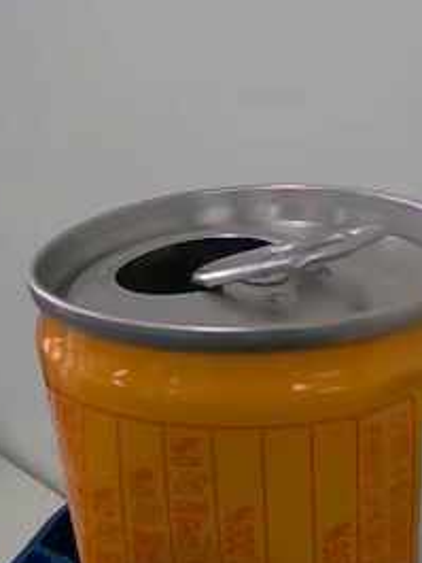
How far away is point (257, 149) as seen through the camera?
36.6 centimetres

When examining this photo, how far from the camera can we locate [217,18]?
0.35 m

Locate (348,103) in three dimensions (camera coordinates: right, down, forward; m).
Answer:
(0.055, -0.071, 0.322)

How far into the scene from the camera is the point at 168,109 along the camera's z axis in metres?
0.40

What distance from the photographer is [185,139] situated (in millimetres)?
395

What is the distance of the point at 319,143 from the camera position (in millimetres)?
341

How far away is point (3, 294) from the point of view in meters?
0.60

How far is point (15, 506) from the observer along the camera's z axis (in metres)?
0.66

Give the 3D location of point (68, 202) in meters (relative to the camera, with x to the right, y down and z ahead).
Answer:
(-0.082, -0.047, 0.492)

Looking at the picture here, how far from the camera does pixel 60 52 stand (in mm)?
435

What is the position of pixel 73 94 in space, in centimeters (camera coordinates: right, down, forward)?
(-7.3, -10.0, 44.3)

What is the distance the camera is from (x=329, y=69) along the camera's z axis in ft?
1.05
